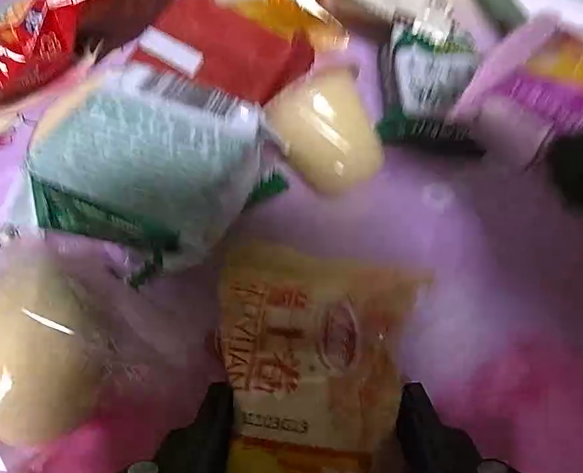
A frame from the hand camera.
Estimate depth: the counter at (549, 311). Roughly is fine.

0.13 meters

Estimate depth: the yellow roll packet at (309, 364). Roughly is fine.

0.09 meters

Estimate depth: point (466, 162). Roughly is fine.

0.16 meters

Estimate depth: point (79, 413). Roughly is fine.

0.10 meters

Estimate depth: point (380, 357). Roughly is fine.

0.10 meters

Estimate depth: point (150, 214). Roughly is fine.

0.10 meters

